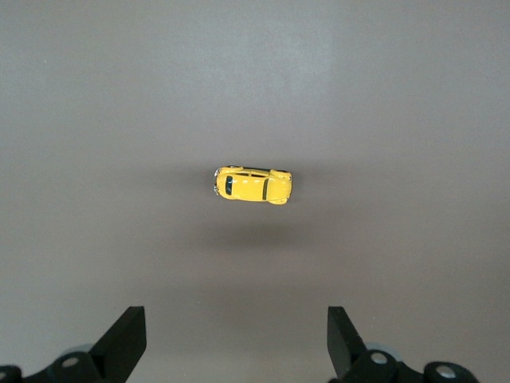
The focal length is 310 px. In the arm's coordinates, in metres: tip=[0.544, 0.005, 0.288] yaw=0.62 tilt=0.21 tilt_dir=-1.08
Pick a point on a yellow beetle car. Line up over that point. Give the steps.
Yellow beetle car: at (236, 183)
Where the gripper would land: (254, 184)
Gap right in the picture ≈ -0.025 m
Gap up in the picture ≈ 0.002 m
Picture right, in the arm's axes = (cos(yaw), sin(yaw)) = (cos(0.62), sin(0.62)) = (0.814, 0.581)
Picture up, in the arm's axes = (-sin(yaw), cos(yaw)) = (-0.581, 0.814)
Move = gap right * picture right + gap up * picture up = -0.025 * (0.814, 0.581) + 0.002 * (-0.581, 0.814) = (-0.022, -0.013) m
Target = tip + move = (0.544, 0.005) + (-0.022, -0.013) = (0.522, -0.008) m
Length of the move = sqrt((-0.022)^2 + (-0.013)^2) = 0.026 m
Lined up before moving (within 0.02 m)? 0.026 >= 0.02, so no
